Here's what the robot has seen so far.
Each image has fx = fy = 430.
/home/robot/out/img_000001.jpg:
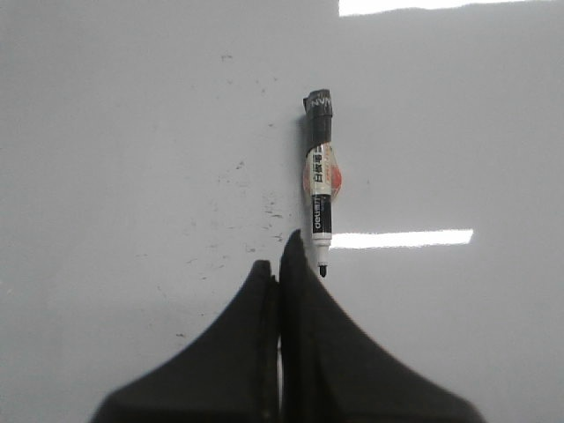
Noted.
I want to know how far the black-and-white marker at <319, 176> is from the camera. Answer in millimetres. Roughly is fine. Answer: Around 315mm
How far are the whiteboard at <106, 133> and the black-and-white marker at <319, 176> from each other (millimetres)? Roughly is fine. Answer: Around 178mm
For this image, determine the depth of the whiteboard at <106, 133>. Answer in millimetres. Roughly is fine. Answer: Around 353mm
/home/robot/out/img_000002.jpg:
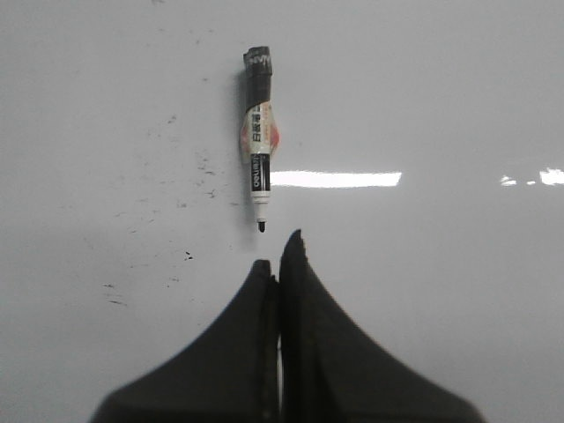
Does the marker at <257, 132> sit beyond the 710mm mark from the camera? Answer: No
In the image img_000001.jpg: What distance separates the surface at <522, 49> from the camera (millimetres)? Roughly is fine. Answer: Around 353mm
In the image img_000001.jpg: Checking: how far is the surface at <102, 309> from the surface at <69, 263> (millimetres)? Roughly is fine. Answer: Around 44mm
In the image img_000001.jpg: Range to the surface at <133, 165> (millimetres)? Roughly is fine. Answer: Around 347mm
